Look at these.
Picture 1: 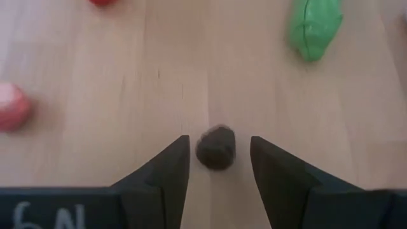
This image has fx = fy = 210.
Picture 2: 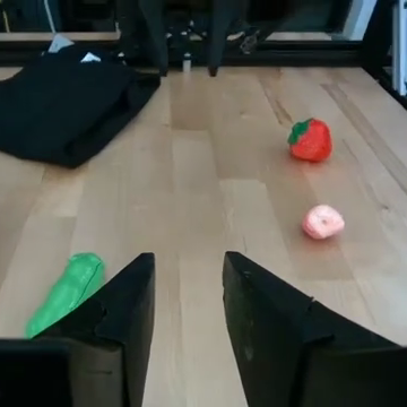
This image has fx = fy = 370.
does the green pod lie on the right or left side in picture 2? left
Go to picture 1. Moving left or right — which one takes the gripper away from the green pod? left
